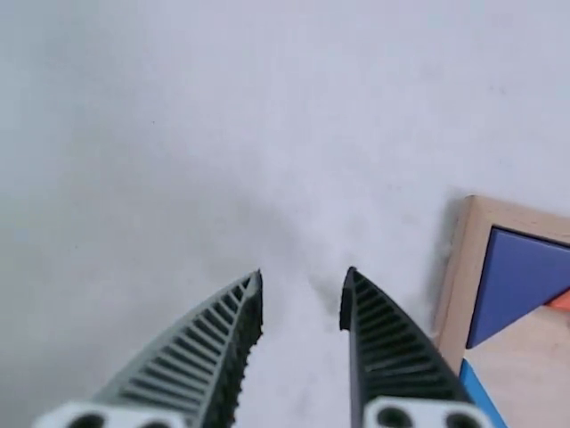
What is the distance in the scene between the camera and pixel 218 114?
0.15 meters

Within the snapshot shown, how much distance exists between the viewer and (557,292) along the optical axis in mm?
149

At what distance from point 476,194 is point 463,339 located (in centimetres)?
5.4

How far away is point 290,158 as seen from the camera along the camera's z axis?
15.5 centimetres

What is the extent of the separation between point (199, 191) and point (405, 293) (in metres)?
0.09

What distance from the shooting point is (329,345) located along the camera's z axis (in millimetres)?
152

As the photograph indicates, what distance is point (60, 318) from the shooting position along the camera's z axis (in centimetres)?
15.2

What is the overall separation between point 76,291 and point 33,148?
56 mm

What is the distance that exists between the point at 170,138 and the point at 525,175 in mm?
136

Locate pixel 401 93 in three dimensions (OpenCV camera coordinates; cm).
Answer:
(4.8, -4.5, 15.7)

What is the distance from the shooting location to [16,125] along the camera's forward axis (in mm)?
154

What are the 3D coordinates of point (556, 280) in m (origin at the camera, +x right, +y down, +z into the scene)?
(0.103, 0.026, 0.149)

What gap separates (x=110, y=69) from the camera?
0.16m

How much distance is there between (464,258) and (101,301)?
0.447 feet

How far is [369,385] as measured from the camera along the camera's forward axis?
0.283ft

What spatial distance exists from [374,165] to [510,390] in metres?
0.10

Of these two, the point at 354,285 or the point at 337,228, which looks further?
the point at 337,228

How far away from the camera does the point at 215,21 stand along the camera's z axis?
6.17 inches

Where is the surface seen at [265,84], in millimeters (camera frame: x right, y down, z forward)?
(-4, -48, 156)

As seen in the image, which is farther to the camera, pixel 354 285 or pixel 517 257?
pixel 517 257
